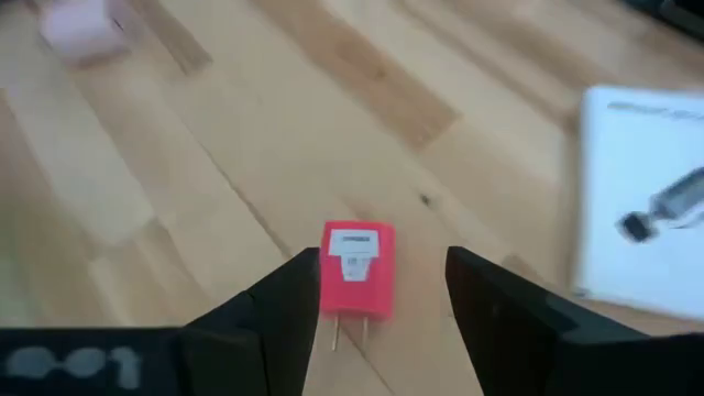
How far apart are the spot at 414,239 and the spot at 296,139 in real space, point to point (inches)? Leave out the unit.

3.8

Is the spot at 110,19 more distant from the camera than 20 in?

nope

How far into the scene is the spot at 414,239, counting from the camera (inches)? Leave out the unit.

7.5

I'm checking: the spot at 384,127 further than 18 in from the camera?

nope

